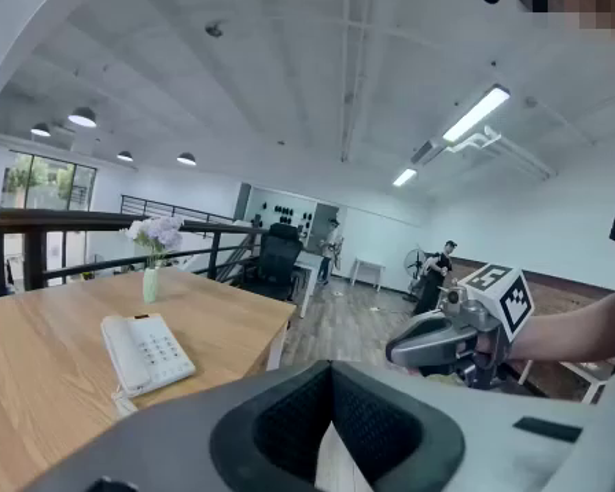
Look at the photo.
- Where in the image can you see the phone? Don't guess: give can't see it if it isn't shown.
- (x=147, y=353)
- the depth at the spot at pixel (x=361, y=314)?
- approximately 3.33 meters
